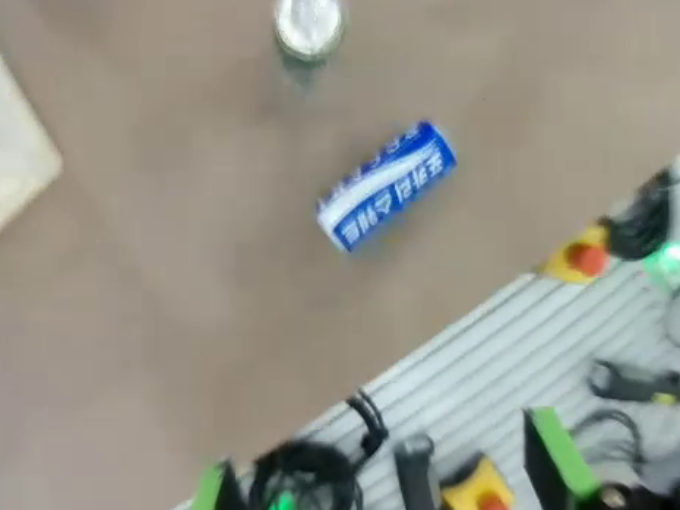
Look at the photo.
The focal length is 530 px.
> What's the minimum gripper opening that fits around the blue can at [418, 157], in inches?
Approx. 2.0 in.
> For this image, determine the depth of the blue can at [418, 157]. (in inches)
Approx. 17.7 in.
